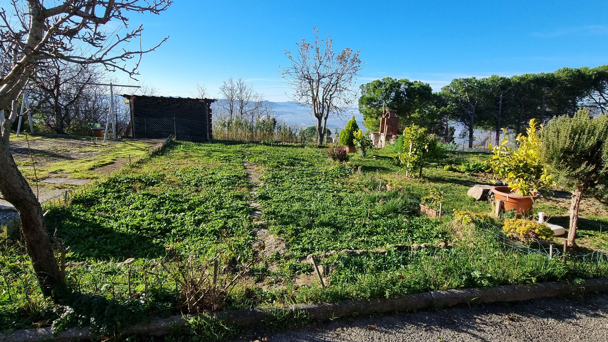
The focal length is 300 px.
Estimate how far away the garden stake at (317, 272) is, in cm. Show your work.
Edge pixels: (311, 254), (323, 287)
Physical size: about 34.6 cm
Apparent size = sqrt((323 - 311)^2 + (287 - 254)^2) = 35 px
Distance from the camera = focal length * physical size / apparent size = 300 * 34.6 / 35 = 296.6 cm
